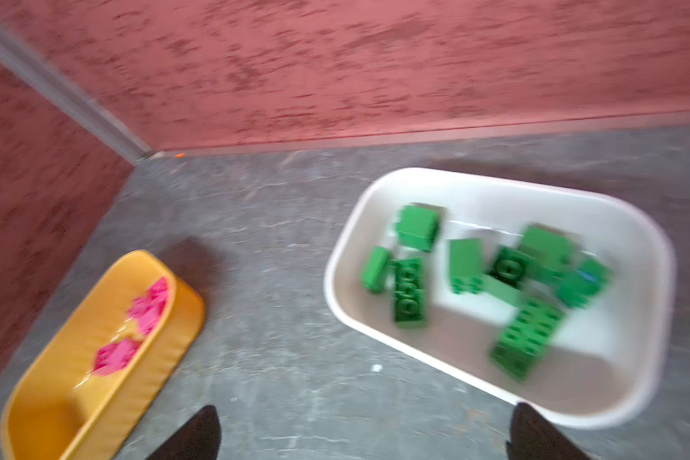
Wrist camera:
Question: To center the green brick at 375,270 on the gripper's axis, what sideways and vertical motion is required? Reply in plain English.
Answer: The gripper should go 20 millimetres right and 74 millimetres down.

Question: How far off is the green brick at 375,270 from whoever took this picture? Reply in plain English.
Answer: 316 millimetres, roughly.

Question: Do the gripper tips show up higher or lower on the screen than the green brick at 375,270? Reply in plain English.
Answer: The gripper tips are lower in the image.

